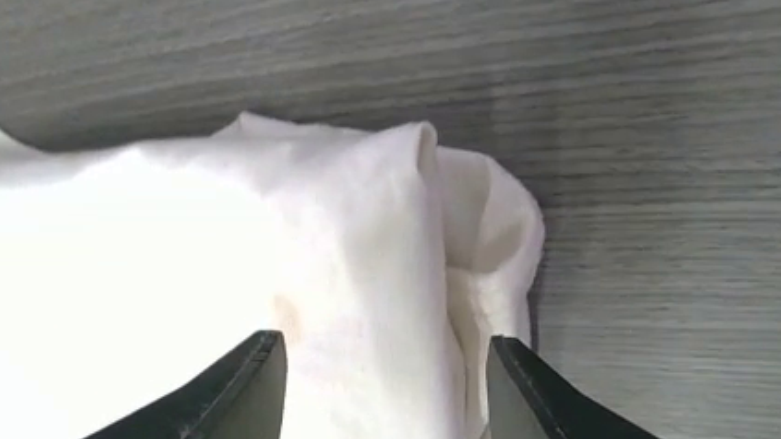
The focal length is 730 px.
How far off is the cloth located at x=80, y=281 from the hand's fingertips?

about 13.8 cm

